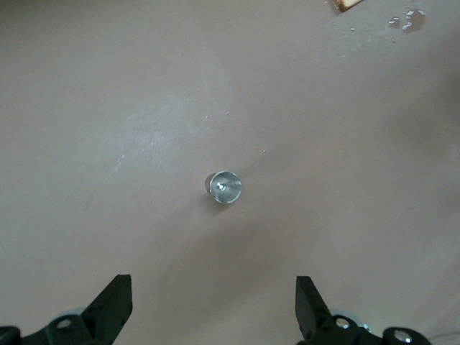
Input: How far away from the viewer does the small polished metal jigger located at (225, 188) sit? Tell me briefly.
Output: From the lens, the small polished metal jigger located at (225, 188) is about 16.6 inches away.
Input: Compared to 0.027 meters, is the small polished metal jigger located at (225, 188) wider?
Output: yep
